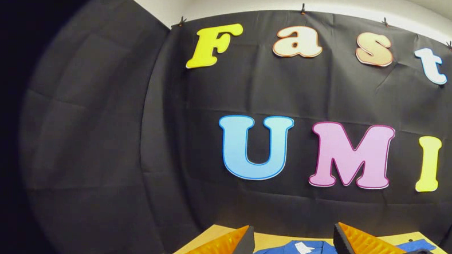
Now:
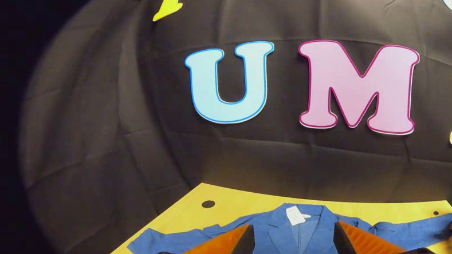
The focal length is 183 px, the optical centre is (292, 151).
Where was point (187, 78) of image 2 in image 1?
[220, 136]
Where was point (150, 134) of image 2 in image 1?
[169, 176]
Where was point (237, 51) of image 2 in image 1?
[265, 122]
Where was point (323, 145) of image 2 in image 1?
[324, 198]
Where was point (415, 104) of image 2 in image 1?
[390, 167]
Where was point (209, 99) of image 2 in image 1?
[239, 159]
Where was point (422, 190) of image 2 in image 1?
[398, 226]
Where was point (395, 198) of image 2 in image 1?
[377, 234]
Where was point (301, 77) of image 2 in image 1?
[312, 149]
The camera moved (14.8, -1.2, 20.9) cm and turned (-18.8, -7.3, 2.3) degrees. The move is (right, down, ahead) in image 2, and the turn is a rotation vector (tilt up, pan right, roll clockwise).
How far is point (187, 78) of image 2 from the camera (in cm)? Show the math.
Match in image 1: (220, 136)
Lens distortion: too large to triangulate
Depth ≈ 56.0 cm
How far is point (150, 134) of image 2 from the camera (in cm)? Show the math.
Match in image 1: (169, 176)
Lens distortion: too large to triangulate
Depth ≈ 71.3 cm
